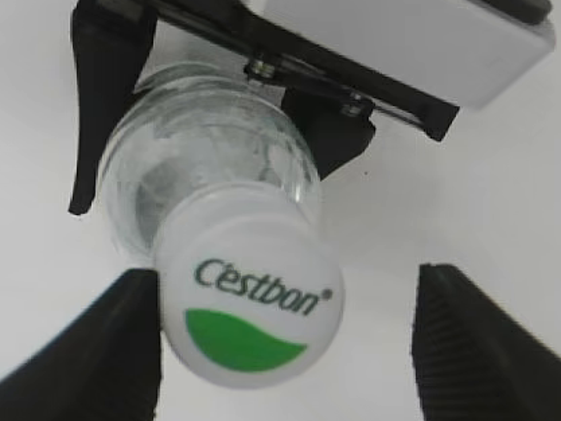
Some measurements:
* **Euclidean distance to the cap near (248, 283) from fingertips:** 2.6 cm
